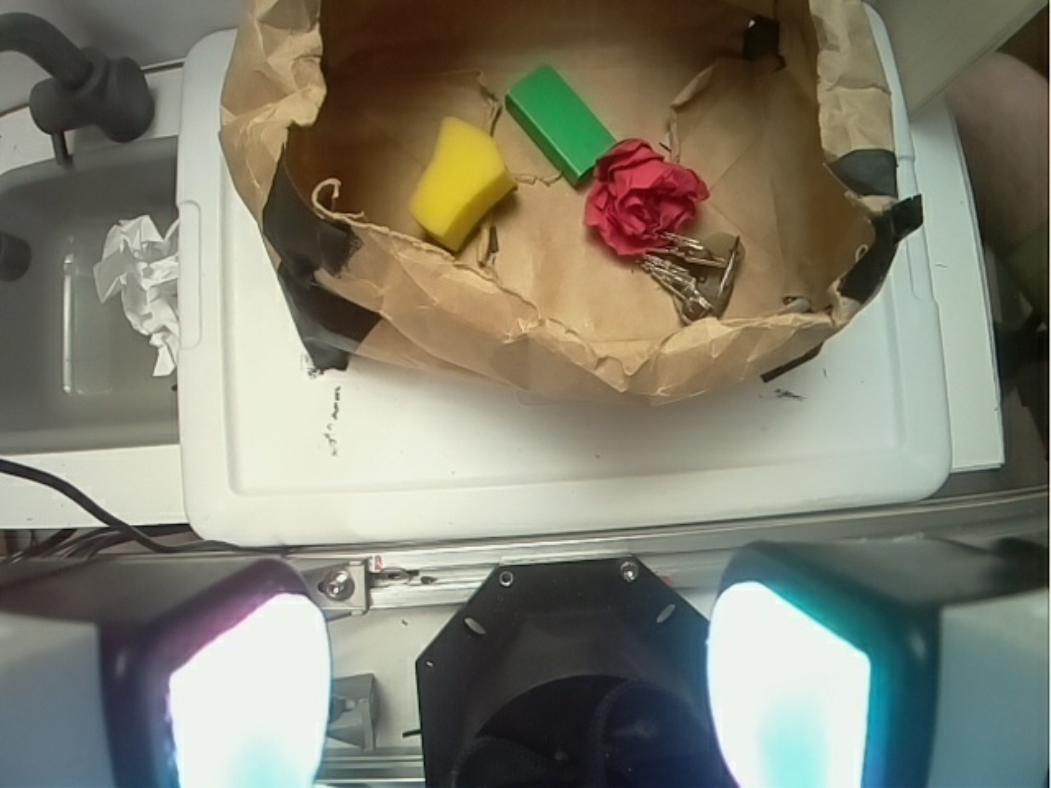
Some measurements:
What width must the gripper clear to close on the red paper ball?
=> 5.1 cm
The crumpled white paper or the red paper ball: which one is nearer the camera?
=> The red paper ball
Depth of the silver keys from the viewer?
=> 28.4 cm
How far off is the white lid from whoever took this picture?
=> 28.6 cm
